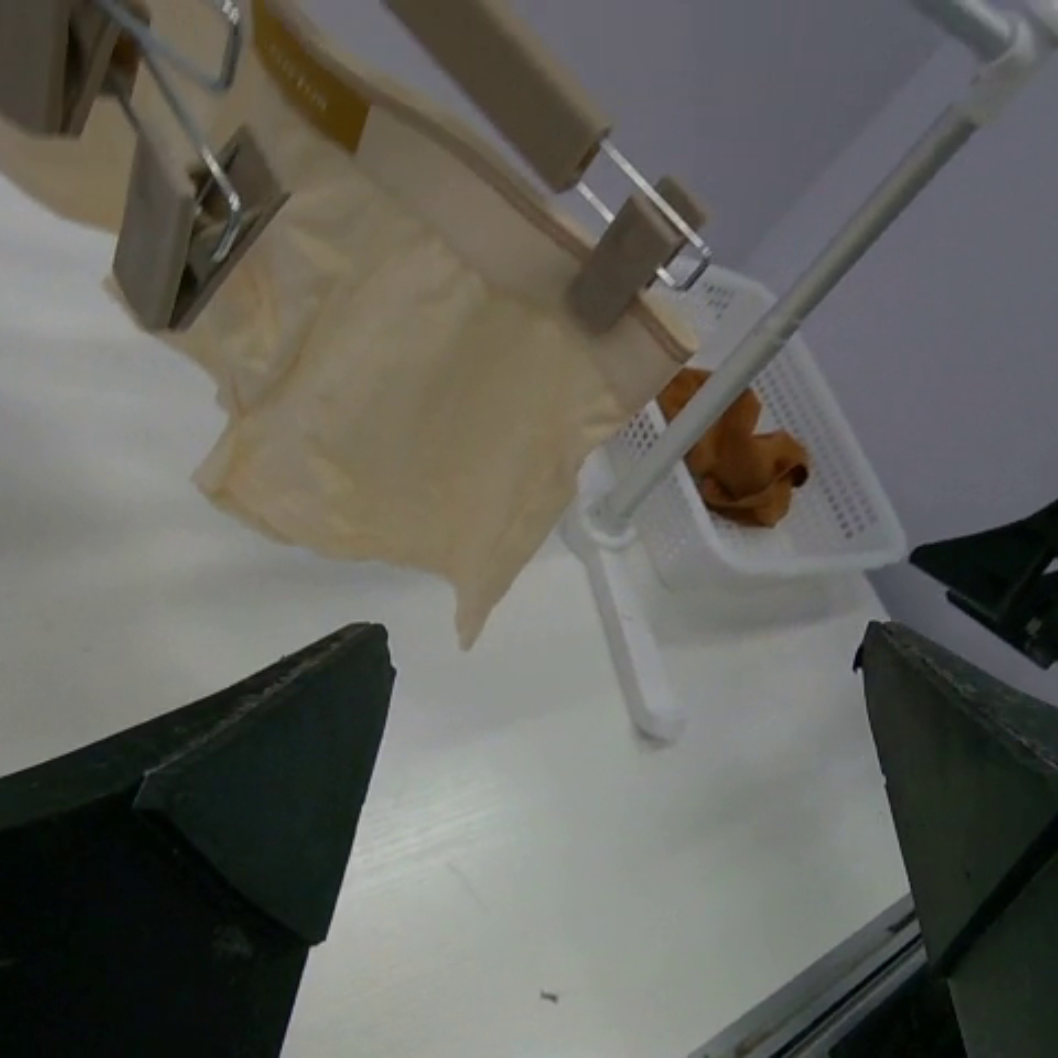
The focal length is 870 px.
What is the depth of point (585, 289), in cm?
29.8
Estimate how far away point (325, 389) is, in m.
0.359
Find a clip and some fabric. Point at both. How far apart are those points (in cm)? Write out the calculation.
Clip: pixel (640, 243), depth ≈ 27.9 cm
Fabric: pixel (415, 391), depth ≈ 34.6 cm
Offset in the image plane ≈ 9.9 cm
Depth offset = 34.6 − 27.9 = 6.7 cm
Distance = √(offset in the image plane² + depth offset²) = √(9.9² + 6.7²) = 12.0 cm
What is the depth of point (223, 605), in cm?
51.1
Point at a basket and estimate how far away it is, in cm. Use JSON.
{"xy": [840, 527], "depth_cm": 85.6}
